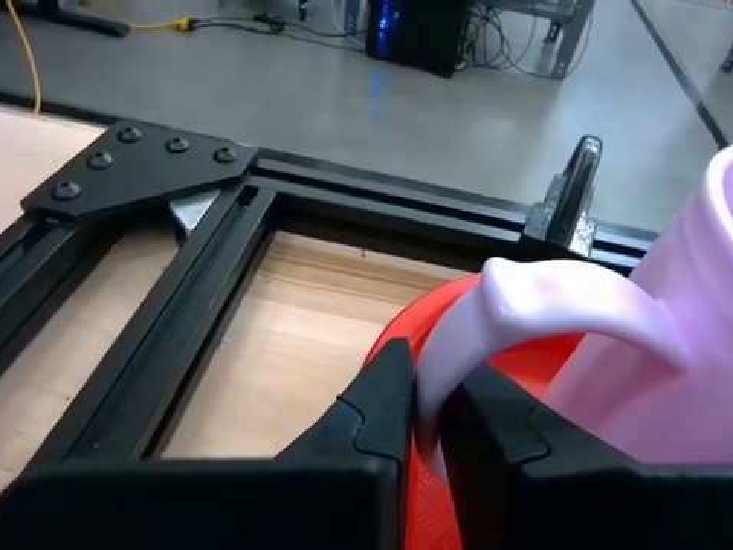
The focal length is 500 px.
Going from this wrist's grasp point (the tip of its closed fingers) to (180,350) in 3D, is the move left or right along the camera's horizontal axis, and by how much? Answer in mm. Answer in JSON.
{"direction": "left", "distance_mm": 67}

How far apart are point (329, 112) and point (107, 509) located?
87.86 inches

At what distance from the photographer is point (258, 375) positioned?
0.523 feet

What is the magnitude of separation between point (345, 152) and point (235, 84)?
27.00 inches

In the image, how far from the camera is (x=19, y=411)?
142mm

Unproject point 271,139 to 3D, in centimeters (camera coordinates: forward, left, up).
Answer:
(193.1, 36.8, 52.2)

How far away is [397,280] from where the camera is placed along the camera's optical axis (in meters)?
0.194

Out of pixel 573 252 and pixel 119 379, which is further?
pixel 573 252

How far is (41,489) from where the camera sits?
0.035m

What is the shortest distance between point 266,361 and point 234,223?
0.055 metres

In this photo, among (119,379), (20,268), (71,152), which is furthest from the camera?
(71,152)

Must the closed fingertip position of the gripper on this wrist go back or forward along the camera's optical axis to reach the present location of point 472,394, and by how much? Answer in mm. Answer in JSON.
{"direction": "back", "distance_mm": 31}

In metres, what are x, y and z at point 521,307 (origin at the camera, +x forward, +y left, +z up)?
(0.070, -0.022, -0.005)

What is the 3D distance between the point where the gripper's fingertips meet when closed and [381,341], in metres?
0.035

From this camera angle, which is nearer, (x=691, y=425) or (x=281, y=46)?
(x=691, y=425)

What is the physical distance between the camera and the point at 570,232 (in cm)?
18.4

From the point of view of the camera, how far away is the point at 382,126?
83.20 inches

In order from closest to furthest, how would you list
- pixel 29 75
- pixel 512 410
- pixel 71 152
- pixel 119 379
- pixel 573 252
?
pixel 512 410 < pixel 119 379 < pixel 573 252 < pixel 71 152 < pixel 29 75

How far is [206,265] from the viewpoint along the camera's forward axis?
167mm

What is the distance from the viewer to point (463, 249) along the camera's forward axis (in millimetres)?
199

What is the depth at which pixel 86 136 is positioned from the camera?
0.243 m

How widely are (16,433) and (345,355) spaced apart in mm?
96

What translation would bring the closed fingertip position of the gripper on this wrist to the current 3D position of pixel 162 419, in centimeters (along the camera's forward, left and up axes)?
(2.3, 6.8, -1.8)

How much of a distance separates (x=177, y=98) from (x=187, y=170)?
6.977 ft

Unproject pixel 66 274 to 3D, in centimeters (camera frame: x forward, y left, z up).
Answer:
(16.9, 10.1, 0.0)

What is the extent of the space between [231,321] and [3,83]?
2.389m

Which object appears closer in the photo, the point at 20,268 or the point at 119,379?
the point at 119,379
